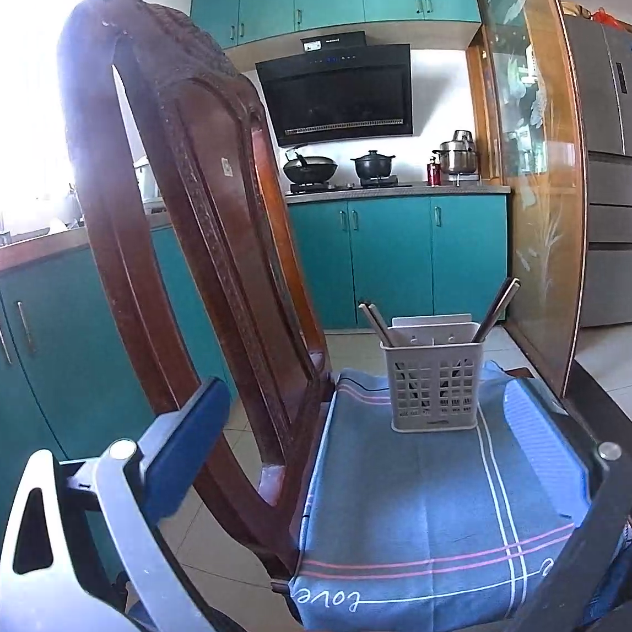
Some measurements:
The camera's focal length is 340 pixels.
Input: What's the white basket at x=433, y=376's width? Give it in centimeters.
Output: 12.4cm
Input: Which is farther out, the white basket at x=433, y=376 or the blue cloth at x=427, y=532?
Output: the white basket
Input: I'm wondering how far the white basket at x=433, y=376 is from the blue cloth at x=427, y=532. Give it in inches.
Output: 8.2in
